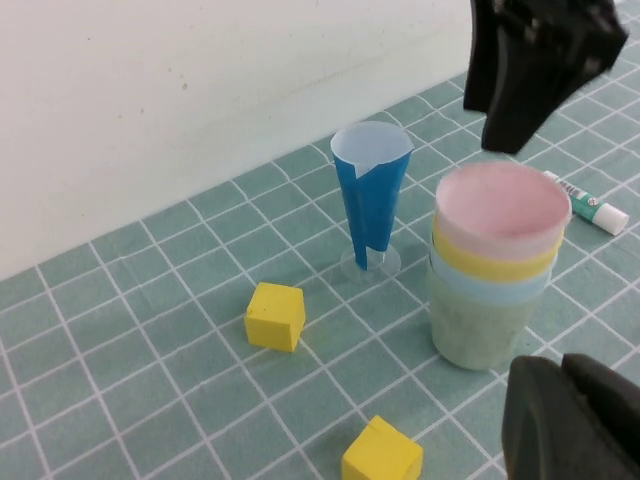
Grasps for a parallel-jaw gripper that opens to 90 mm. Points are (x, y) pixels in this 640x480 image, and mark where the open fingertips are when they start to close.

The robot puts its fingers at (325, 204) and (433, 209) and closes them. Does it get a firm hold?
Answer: No

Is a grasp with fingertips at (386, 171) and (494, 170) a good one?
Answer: No

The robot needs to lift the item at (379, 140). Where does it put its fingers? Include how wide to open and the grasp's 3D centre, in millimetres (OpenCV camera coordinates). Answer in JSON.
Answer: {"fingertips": [[318, 176], [424, 174]], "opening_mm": 81, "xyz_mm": [38, -55, 465]}

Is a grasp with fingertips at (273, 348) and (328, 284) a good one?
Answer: No

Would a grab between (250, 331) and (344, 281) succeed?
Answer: No

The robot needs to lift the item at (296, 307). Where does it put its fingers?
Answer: [[229, 322], [325, 339]]

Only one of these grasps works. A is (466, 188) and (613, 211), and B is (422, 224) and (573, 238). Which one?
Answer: B

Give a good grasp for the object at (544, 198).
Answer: [[421, 221], [573, 247]]

